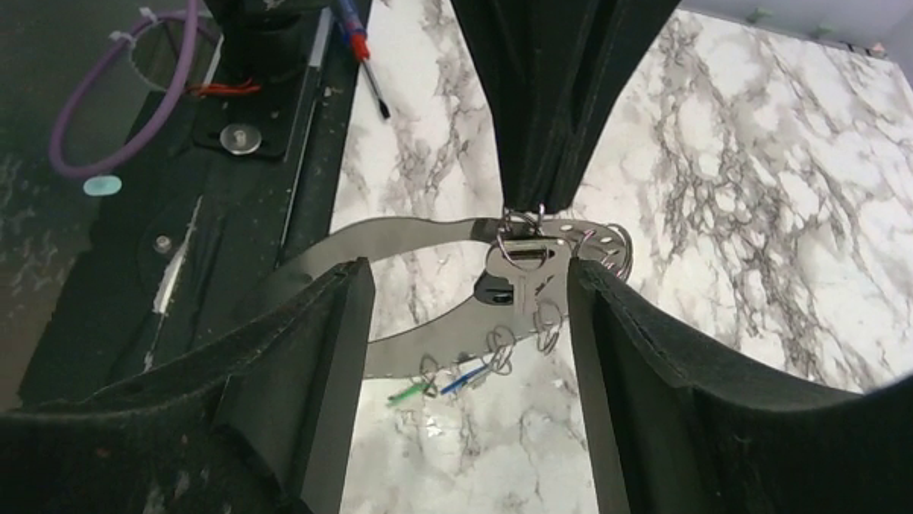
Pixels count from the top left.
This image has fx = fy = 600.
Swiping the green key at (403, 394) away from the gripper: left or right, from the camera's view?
left
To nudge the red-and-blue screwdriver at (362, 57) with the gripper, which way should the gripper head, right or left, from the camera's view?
left
